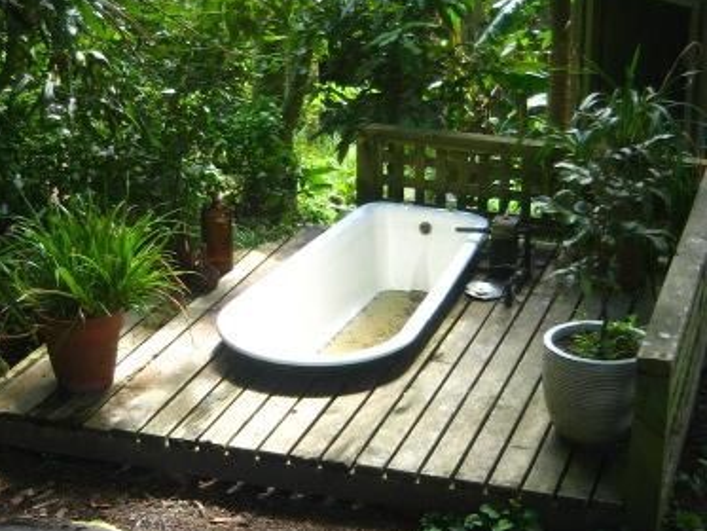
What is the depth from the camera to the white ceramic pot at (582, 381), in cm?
399.6
